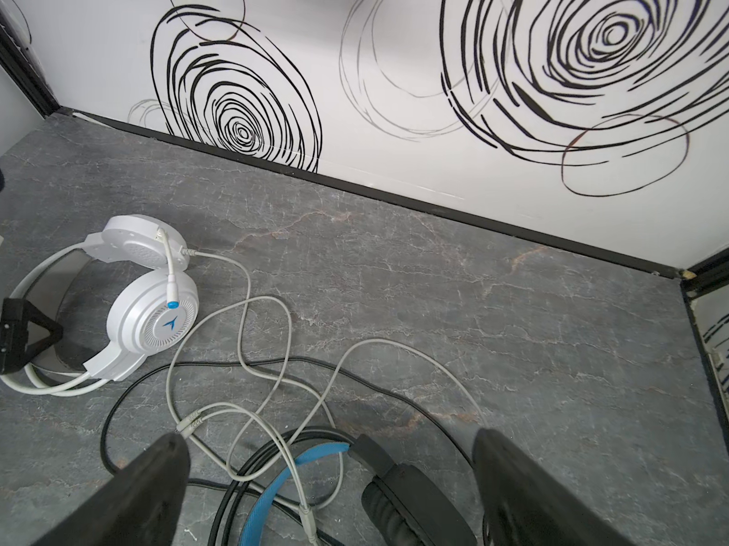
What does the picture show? A white headset and a partly visible black one with a blue band lie among tangled cables on a grey marbled surface, in front of a white panel with black swirling rings.
Length of the straight line joining the black headphones @ (413, 501) and pixel (397, 36)? around 451 mm
depth check: pixel (264, 292) vs the white headphones @ (153, 307), which is farther pixel (264, 292)
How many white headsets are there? There is one white headset.
